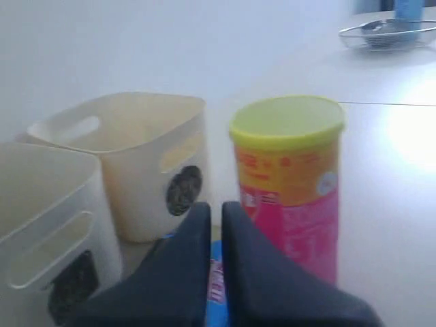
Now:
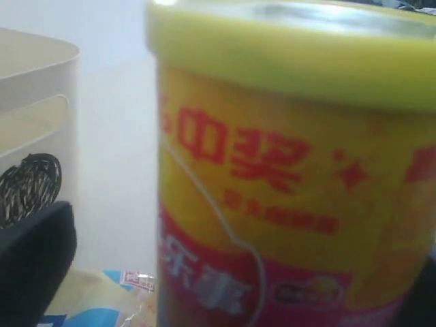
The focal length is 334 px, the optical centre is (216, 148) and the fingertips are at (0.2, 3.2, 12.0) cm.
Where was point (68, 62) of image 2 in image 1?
[200, 113]
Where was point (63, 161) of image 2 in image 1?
[201, 168]
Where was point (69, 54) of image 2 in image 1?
[200, 108]
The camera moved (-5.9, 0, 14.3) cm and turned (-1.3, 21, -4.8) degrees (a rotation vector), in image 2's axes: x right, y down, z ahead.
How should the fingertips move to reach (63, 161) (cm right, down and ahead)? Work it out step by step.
Same point in image 1: (201, 168)
Lens distortion: small
Without the rotation = (201, 168) rotated by (1.3, -21, 4.8) degrees = (69, 155)
Shift in x = 69 - 63 = 6 px, too small to triangulate
Estimated depth ≈ 27.9 cm
Right of the camera ≈ -12.6 cm
Down from the camera ≈ 1.1 cm
From the fingertips = (right, down, depth) - fingertips = (-12.6, 1.1, 27.9) - (0.2, 3.2, 12.0) = (-12.8, -2.1, 15.9) cm
Between the fingers? no
